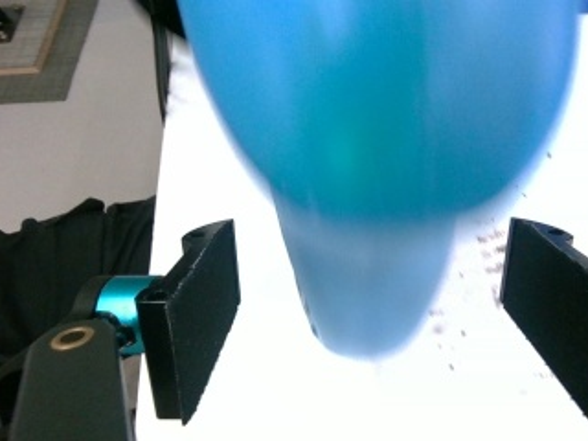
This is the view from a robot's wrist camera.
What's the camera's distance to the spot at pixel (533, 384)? 21.7 cm
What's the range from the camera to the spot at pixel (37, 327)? 37.8 cm
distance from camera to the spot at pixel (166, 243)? 28.7 cm
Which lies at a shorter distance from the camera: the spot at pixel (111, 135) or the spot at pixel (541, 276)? the spot at pixel (541, 276)
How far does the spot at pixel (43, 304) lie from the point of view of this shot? 38.9 cm
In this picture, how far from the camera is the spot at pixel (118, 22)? 146.9 cm
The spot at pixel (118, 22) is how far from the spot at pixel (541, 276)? 169.9 cm
